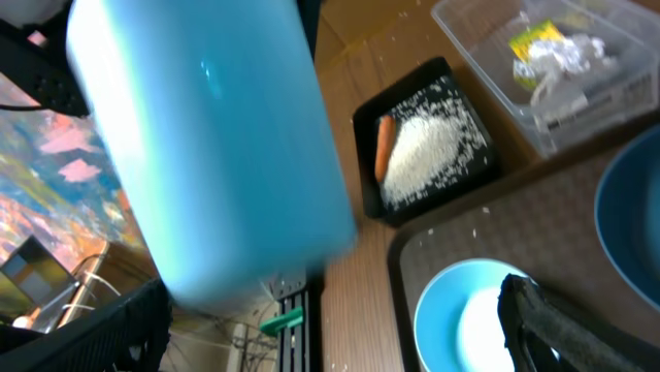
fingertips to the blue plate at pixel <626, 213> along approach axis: 6.9 in.
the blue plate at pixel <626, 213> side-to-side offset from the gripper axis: 10.0 in right.
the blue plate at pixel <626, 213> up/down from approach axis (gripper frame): 2.7 in down.
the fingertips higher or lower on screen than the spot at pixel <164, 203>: Lower.
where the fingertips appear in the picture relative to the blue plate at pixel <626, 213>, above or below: Below.
